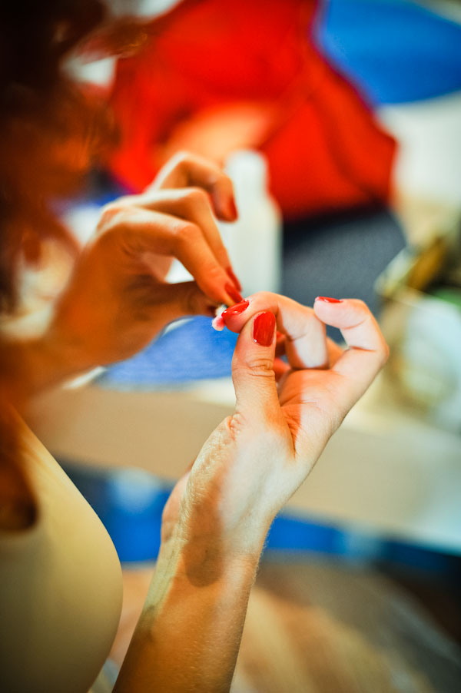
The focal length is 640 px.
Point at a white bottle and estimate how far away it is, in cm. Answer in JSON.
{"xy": [253, 225], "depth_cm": 64.1}
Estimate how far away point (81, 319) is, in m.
0.519
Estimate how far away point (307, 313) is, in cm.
40.9
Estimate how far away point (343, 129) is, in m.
0.843
